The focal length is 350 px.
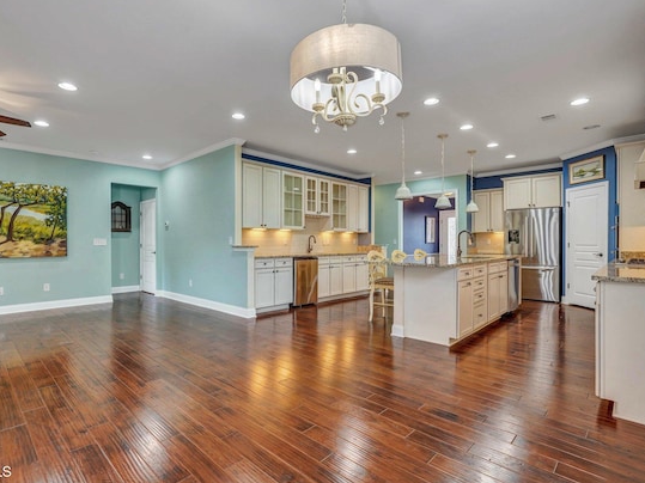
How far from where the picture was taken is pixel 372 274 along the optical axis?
197 inches

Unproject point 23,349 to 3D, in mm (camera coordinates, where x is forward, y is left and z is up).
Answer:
(3433, 3141, -1136)

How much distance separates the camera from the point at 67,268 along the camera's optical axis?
5703 mm

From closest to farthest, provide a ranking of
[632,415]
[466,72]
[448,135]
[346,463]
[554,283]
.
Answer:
1. [346,463]
2. [632,415]
3. [466,72]
4. [448,135]
5. [554,283]

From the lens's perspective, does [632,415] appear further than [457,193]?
No

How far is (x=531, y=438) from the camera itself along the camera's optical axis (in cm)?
209

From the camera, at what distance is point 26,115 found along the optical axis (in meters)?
3.95

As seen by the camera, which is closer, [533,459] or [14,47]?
[533,459]

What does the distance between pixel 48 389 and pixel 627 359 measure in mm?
4100

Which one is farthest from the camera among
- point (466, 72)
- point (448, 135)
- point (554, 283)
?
point (554, 283)

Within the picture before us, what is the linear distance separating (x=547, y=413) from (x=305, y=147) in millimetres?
4533

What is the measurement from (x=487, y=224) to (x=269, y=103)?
19.0 feet

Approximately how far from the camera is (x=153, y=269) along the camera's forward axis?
7124 mm

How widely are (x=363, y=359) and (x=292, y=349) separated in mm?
749

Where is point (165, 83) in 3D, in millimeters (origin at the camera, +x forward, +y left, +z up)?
(3204, 1499, 1511)

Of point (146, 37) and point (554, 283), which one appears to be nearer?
point (146, 37)

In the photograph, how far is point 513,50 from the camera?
285 cm

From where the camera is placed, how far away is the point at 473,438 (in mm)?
2071

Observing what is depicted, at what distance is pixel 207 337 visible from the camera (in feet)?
13.2

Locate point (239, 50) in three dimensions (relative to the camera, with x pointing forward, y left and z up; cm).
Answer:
(270, 66, 151)

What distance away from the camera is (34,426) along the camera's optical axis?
79.7 inches

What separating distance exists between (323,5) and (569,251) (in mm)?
6185

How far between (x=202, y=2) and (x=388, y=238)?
700 centimetres
